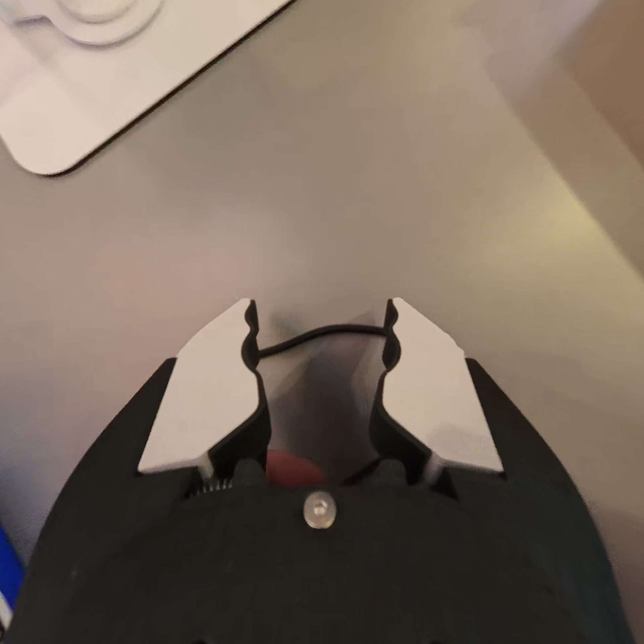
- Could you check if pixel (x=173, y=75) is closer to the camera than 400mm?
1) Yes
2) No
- 1
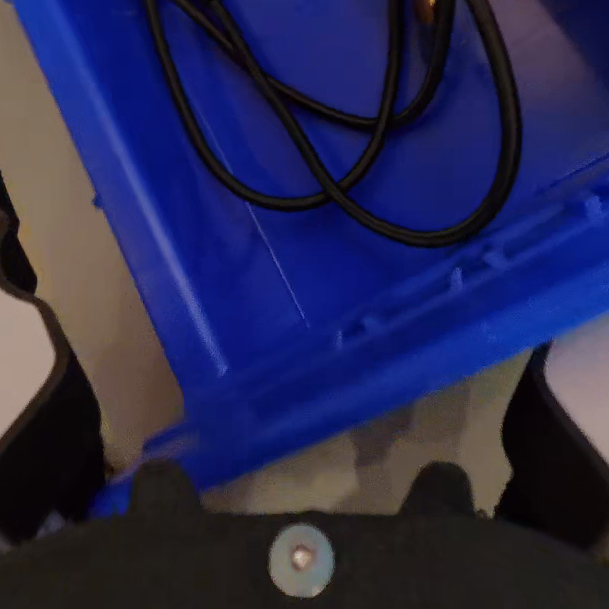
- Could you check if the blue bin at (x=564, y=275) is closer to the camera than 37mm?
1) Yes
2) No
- 2
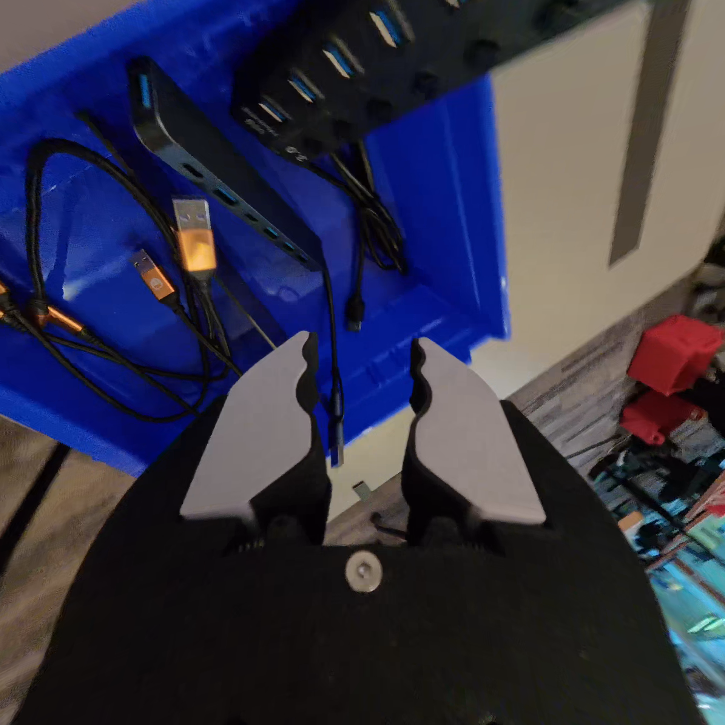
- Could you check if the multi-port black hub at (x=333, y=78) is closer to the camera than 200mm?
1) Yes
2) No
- 1
